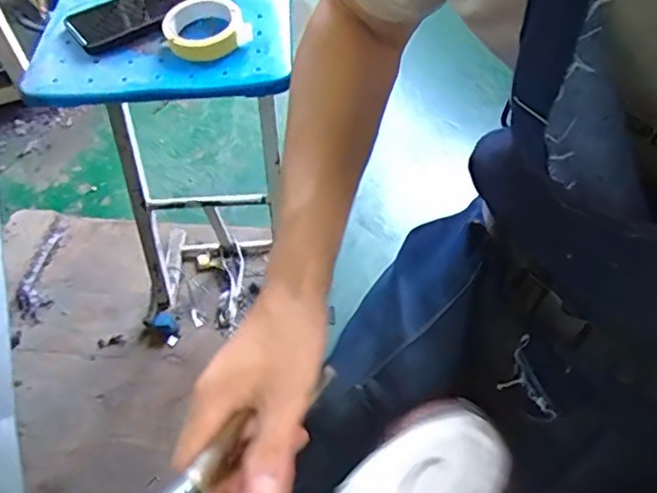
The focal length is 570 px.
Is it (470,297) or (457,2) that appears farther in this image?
(470,297)

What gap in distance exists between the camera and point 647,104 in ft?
0.894

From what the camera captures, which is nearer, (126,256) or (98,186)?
(126,256)

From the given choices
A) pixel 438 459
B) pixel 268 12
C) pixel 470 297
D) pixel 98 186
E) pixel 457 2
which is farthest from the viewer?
pixel 98 186

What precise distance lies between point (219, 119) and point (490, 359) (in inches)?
50.10

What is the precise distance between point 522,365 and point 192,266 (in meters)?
0.845

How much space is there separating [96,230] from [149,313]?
24.3 cm

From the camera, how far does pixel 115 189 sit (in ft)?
4.645

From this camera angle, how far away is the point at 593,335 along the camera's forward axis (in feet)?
1.201

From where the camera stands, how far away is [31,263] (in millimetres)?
1127

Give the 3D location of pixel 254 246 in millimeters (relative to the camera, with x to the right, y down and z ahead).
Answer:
(-149, 1, 1147)

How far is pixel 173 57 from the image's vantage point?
0.711 meters

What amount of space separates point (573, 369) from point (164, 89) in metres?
0.525

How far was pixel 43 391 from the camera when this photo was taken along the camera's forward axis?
3.206 feet

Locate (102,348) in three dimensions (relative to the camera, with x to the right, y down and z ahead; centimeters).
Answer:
(-40.4, 18.3, 103.1)

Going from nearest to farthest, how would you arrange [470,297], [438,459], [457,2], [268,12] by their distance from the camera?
[457,2]
[438,459]
[470,297]
[268,12]

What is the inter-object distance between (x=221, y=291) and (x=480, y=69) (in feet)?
2.951

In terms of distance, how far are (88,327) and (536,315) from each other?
0.898m

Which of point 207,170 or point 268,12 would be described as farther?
point 207,170

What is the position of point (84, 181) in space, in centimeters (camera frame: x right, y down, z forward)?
(-61.1, -16.3, 144.2)

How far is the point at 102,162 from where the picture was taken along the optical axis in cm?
148.0

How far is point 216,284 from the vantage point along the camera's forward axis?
109.8 centimetres

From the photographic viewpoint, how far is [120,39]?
0.727 meters
